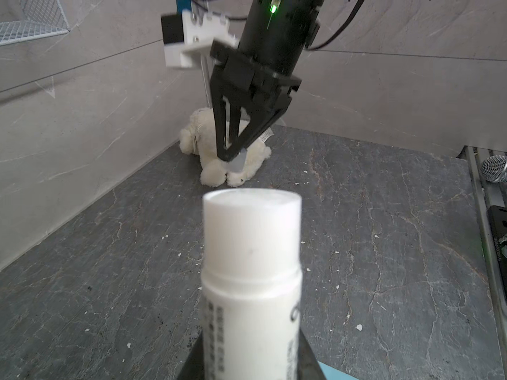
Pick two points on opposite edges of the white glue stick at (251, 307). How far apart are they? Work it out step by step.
Real span ≈ 2.3 cm
Opposite edges: (201, 307), (298, 308)
Span in the image = √((298 - 201)² + (308 - 307)²) = 97 px
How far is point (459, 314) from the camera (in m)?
0.313
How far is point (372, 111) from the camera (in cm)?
63.7
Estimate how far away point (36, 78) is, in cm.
41.4
